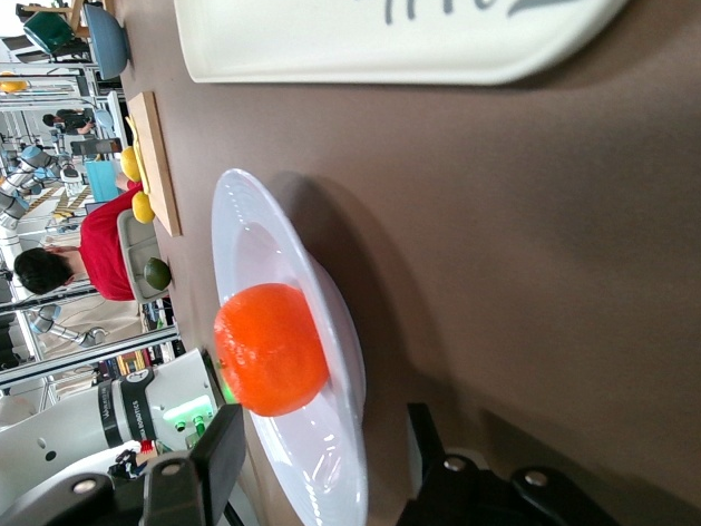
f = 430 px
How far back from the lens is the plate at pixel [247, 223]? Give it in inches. 10.0
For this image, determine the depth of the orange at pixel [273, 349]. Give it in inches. 8.4
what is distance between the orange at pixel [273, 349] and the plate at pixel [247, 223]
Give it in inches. 3.2
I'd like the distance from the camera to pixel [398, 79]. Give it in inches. 5.1
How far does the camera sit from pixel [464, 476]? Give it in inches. 4.2
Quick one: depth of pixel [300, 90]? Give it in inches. 8.7
